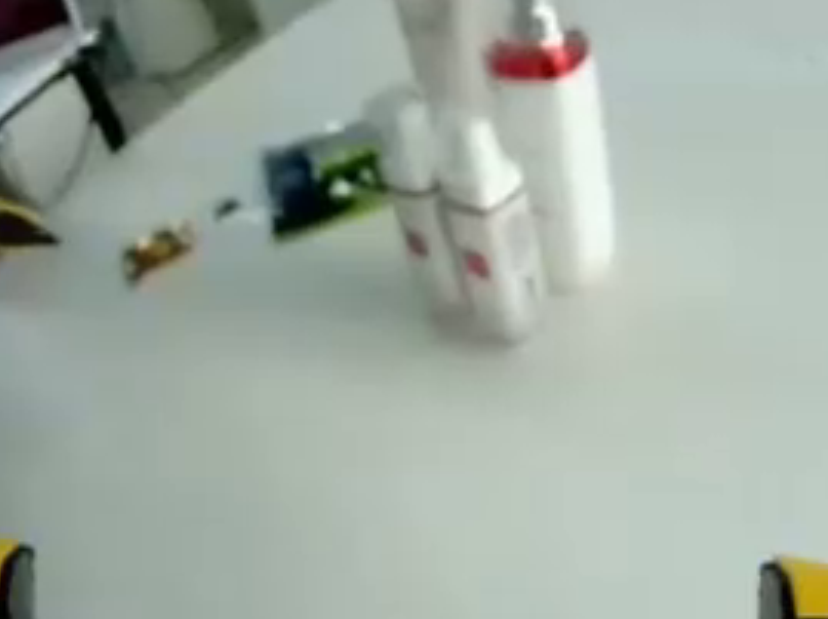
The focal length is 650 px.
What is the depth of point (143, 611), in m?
0.242
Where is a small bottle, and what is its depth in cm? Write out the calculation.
Position in the image: (484, 207)
Edges: (448, 236), (531, 213)
Size in pixels = sqrt((531 - 448)^2 + (236 - 213)^2) = 86 px
Physical size: about 3.7 cm
Depth = focal length * physical size / size in pixels = 650 * 3.7 / 86 = 28.0 cm
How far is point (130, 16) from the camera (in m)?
3.427
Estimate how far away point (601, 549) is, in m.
0.213
